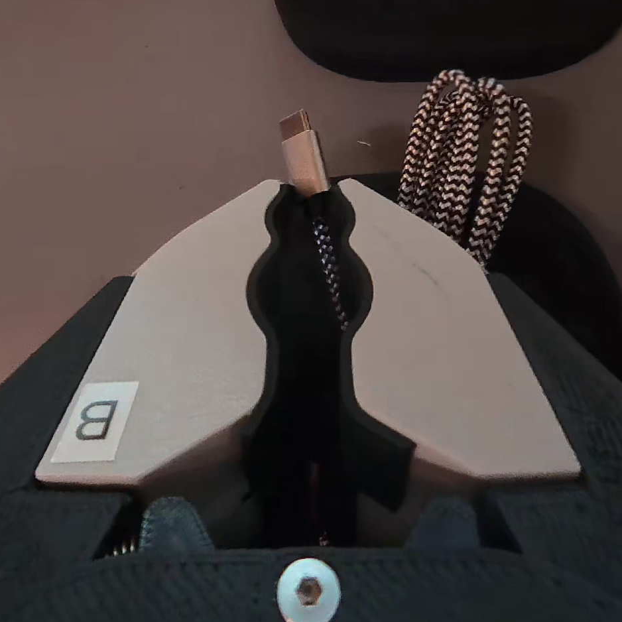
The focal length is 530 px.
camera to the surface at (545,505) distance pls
0.065m
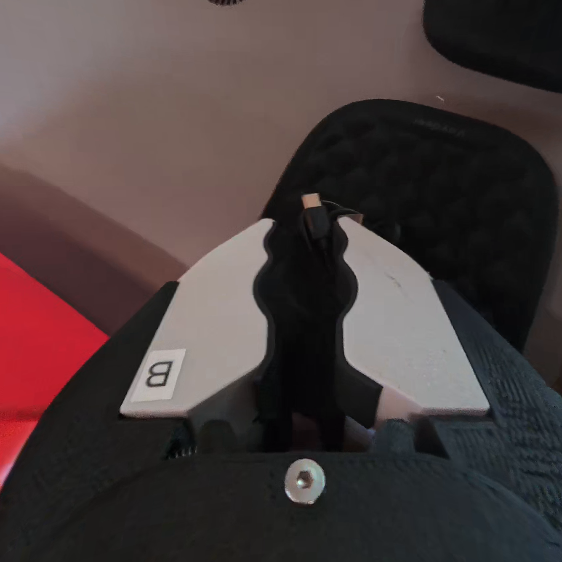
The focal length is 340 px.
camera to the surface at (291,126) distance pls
0.191m
